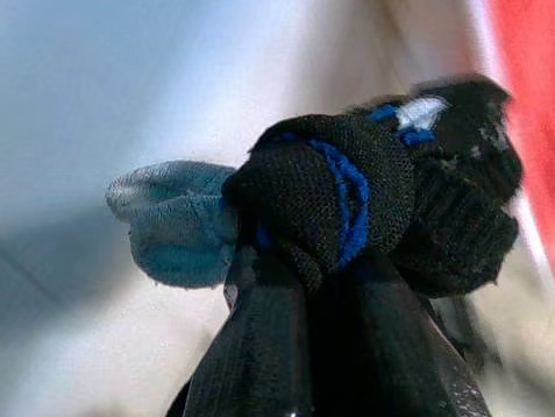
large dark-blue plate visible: false
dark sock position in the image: (374, 195)
